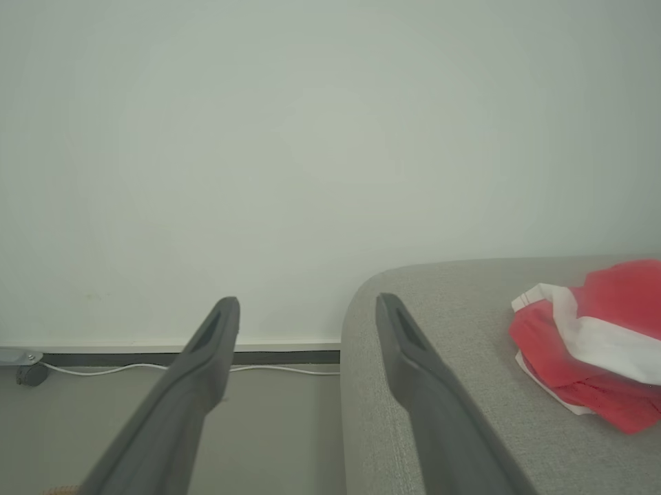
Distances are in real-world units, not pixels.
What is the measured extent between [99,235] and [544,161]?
845mm

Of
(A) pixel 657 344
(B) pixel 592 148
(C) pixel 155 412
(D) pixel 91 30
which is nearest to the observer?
(C) pixel 155 412

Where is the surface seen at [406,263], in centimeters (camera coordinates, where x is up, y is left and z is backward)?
(-3.3, -15.3, -70.9)

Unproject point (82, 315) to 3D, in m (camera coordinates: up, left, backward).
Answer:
(-0.160, 0.592, -0.751)

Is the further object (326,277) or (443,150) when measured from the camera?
(326,277)

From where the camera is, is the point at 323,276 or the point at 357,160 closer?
the point at 357,160

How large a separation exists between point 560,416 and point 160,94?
0.66 m

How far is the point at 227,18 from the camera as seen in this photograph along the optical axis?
1.668ft

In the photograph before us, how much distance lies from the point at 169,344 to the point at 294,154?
551 mm

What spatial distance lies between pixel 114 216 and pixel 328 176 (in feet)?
1.40

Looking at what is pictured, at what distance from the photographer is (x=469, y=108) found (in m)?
0.57

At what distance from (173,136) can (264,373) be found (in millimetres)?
551

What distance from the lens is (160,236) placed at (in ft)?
2.18

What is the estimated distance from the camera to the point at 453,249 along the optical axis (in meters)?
0.69

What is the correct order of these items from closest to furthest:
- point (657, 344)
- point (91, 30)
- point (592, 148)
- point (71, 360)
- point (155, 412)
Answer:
point (155, 412) → point (657, 344) → point (91, 30) → point (592, 148) → point (71, 360)

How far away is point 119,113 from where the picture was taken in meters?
0.56

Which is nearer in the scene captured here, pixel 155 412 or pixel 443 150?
pixel 155 412

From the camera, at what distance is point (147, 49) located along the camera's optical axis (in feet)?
1.71

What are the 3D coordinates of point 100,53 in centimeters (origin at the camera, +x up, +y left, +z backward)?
(30.6, 36.2, -52.2)

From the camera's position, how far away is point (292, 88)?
0.56m

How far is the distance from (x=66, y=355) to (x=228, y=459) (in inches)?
21.14

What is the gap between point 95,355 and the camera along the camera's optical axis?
797 millimetres

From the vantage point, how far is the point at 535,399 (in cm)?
28.3
